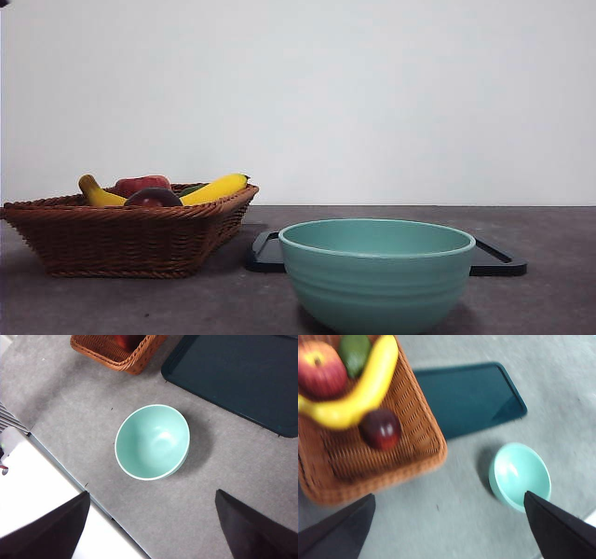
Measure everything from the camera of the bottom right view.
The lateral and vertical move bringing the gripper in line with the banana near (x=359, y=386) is 5.7 inches left and 1.7 inches up.
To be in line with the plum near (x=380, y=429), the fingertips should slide 3.9 inches left.
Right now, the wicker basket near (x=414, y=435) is 10.1 inches from the gripper tips.
